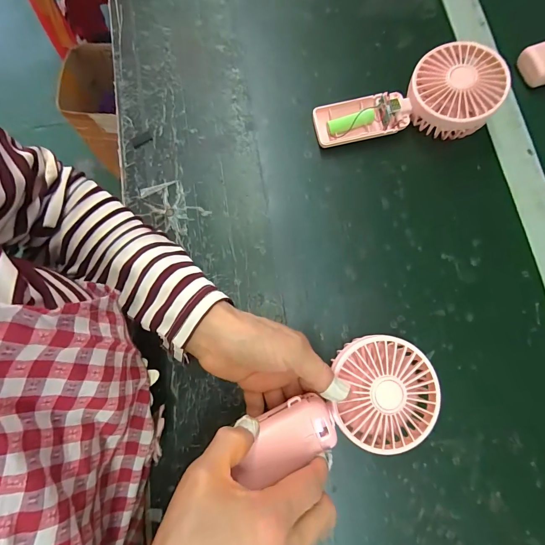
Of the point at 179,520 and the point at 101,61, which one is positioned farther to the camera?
the point at 101,61

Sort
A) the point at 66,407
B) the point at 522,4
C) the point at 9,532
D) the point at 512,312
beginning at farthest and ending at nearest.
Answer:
the point at 522,4
the point at 512,312
the point at 66,407
the point at 9,532

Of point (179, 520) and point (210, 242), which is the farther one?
point (210, 242)

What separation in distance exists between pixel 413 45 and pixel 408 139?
126 millimetres

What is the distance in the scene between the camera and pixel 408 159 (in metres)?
0.347

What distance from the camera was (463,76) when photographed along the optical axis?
31.3 centimetres

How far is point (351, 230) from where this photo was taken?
12.90 inches

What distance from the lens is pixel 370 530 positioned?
273 millimetres

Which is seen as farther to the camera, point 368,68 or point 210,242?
point 368,68

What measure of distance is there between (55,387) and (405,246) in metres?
0.305

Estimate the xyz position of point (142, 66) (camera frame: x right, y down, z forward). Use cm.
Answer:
(-14.8, -23.6, 36.9)

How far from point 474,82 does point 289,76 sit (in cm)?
18.6

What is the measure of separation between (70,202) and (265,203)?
0.573 feet

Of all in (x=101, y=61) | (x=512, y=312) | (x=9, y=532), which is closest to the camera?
(x=9, y=532)

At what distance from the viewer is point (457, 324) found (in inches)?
12.15

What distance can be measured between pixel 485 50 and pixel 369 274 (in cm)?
24.4

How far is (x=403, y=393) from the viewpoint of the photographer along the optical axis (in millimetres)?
252

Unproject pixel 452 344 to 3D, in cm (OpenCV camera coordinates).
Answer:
(17.0, 6.8, 30.5)

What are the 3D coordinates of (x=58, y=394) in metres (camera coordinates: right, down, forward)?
(-0.114, 0.065, 0.172)

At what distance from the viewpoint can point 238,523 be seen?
0.572ft

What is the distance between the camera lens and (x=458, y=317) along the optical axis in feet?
1.017

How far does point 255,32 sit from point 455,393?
0.434 metres

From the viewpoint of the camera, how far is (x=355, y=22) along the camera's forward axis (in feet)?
1.246
